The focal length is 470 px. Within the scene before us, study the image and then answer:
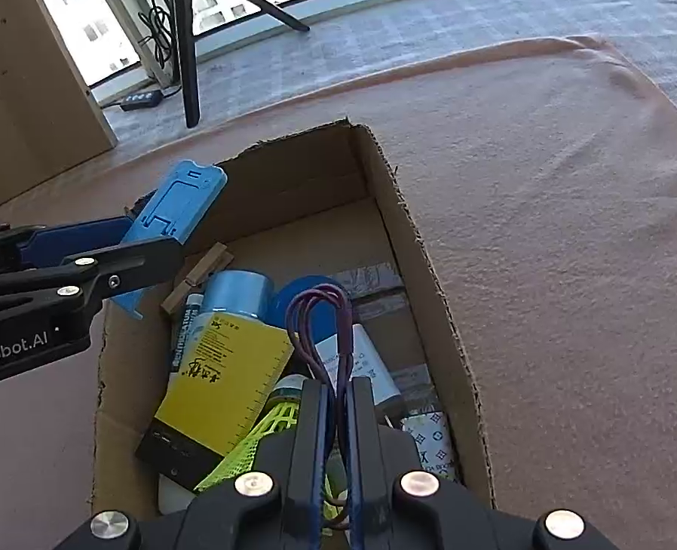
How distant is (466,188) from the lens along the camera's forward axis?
30.3cm

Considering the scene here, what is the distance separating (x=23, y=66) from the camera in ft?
1.304

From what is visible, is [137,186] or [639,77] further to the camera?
[137,186]

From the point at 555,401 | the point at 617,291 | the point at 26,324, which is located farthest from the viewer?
the point at 617,291

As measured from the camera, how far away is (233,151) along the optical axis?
40.1 cm

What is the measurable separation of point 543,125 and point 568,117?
0.080ft

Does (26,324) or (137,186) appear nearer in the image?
(26,324)

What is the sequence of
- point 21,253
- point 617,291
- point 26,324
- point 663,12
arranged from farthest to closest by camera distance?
1. point 663,12
2. point 617,291
3. point 21,253
4. point 26,324

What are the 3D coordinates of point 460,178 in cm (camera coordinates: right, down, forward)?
(8.4, -6.7, 30.9)

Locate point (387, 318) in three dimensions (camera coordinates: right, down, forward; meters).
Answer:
(0.027, 0.024, 0.260)

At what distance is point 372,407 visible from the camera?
0.347 feet

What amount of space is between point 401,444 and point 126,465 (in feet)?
0.567

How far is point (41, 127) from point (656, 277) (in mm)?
616

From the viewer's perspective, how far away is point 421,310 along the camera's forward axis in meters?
0.234

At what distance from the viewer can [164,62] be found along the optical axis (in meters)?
0.511

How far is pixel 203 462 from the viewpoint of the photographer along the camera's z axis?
0.209 m

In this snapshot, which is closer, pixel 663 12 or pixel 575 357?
pixel 575 357

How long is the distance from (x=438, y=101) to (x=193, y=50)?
25.7cm

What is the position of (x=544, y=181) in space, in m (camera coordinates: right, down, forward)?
(0.139, -0.063, 0.288)

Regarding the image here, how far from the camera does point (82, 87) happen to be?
435 millimetres

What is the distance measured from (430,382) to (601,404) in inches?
3.58

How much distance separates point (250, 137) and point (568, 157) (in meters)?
0.270

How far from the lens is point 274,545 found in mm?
67
